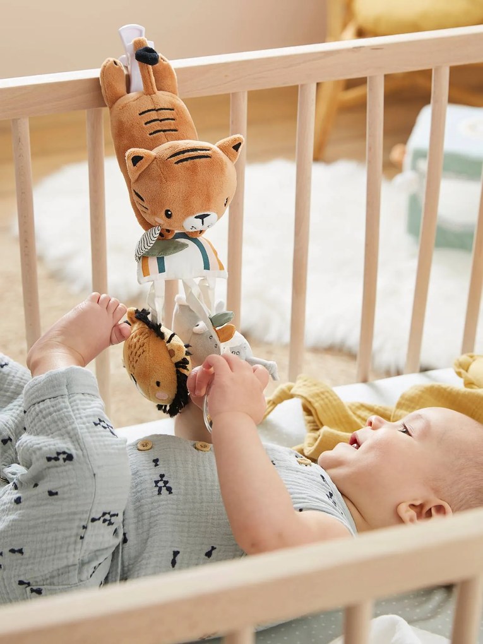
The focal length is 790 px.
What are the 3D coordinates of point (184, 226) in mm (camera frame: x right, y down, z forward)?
(-55, -91, 760)

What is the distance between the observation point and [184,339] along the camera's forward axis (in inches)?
32.9

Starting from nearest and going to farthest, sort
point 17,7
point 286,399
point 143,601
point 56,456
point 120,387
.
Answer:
point 143,601 → point 56,456 → point 286,399 → point 120,387 → point 17,7

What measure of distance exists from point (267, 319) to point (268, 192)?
65cm

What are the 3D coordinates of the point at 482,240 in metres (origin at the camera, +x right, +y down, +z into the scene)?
(0.35, -0.12, 1.17)

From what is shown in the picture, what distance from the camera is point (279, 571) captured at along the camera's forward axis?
39 cm

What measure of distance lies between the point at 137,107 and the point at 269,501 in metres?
0.42

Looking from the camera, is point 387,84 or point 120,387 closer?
point 120,387

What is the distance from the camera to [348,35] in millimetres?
2432

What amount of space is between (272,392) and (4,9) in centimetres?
169

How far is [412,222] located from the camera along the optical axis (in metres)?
2.14

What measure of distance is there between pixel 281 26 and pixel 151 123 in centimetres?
240

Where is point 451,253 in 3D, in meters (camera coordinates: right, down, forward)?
(0.54, -0.18, 2.05)

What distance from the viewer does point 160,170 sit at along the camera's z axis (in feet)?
2.44

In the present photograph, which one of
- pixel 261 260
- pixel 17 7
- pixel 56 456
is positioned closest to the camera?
pixel 56 456

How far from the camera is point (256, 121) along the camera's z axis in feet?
9.46

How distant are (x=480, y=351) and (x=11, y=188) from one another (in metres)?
1.49

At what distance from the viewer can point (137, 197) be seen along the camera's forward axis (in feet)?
2.53

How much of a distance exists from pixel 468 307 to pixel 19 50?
2.03 metres

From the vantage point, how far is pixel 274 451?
0.91m

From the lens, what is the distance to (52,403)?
2.53ft

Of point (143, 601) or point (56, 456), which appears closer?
point (143, 601)

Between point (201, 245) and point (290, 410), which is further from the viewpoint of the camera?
point (290, 410)
